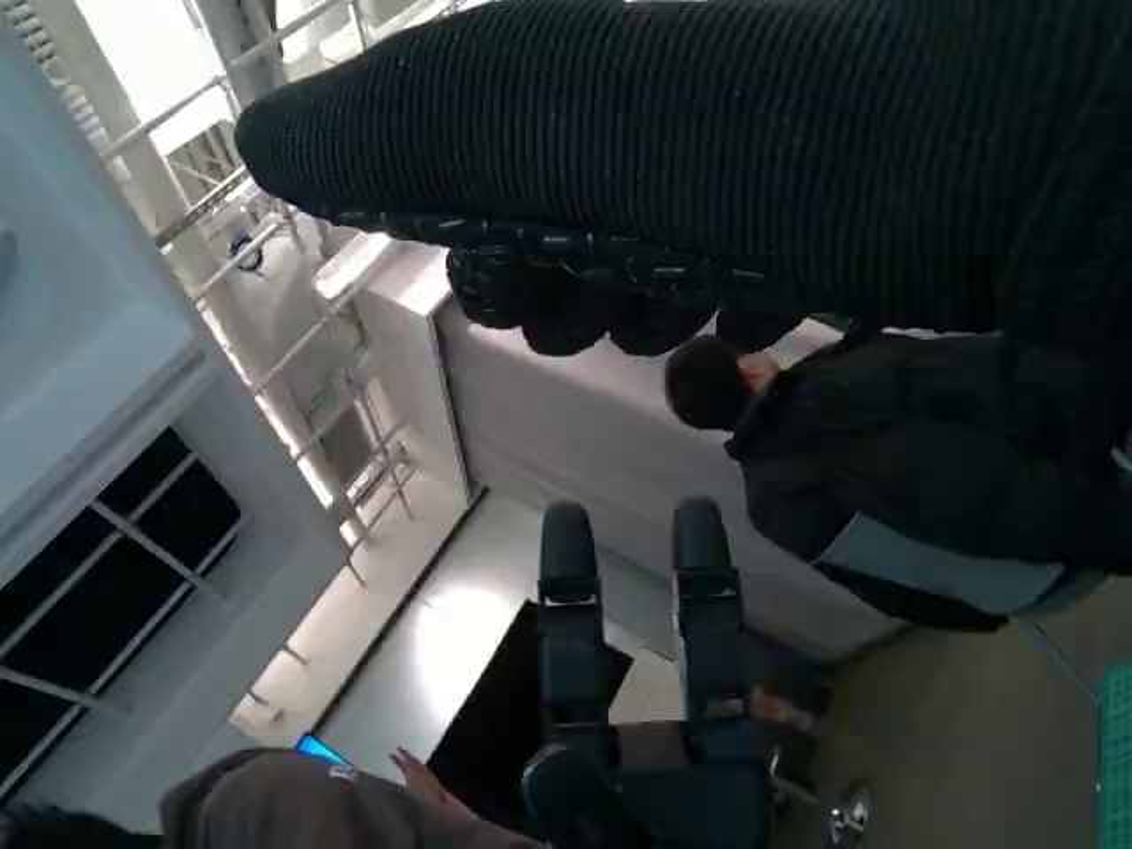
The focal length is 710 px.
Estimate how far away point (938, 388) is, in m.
1.086
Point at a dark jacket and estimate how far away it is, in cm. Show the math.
Position in the image: (968, 443)
Opposite edges: (747, 482), (1115, 482)
Span in the image = 1115 - 747 = 368 px
Physical span ≈ 58.4 cm
Depth = focal length * physical span / span in the image = 710 * 58.4 / 368 = 112.7 cm
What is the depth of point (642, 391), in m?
3.057
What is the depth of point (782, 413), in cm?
129.7
